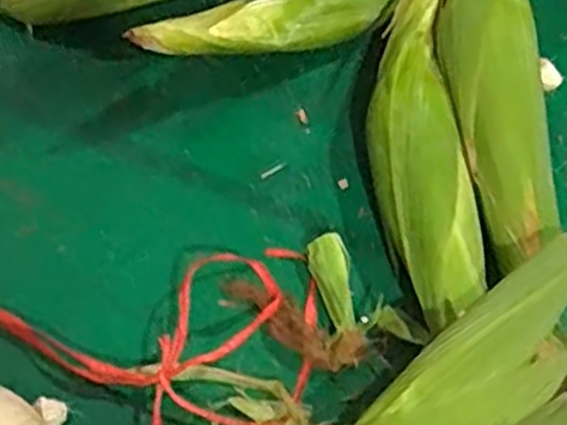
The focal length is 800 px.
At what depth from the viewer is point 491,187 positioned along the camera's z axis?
1.743 ft

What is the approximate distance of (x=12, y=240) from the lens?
0.570 metres

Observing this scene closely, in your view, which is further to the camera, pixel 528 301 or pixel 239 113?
pixel 239 113

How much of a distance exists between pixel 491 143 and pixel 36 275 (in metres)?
0.324

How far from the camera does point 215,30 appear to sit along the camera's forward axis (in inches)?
21.62

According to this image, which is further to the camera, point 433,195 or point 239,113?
point 239,113

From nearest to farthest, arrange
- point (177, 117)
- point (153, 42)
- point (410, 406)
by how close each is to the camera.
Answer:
point (410, 406) → point (153, 42) → point (177, 117)

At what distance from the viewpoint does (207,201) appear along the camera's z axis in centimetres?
58.0

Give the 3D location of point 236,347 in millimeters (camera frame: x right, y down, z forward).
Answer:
(-30, 87, 512)

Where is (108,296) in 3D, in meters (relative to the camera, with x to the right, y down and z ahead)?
(-0.121, 0.058, 0.551)

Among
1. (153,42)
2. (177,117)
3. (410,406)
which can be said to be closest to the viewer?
(410,406)

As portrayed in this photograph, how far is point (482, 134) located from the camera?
0.534 meters

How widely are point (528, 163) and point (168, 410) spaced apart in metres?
0.285

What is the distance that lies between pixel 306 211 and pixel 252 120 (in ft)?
0.296

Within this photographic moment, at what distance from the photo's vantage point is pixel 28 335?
53.4 centimetres

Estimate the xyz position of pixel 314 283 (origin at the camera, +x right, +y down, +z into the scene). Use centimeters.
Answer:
(2.1, 4.8, 54.3)

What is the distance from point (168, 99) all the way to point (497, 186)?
25.6cm

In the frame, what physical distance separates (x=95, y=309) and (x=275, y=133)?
0.607 ft

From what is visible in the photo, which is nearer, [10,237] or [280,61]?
[10,237]

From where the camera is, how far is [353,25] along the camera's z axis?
592mm

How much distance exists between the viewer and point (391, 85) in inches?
21.69

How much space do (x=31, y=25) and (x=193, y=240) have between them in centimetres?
23.7

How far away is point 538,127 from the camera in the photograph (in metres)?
0.533
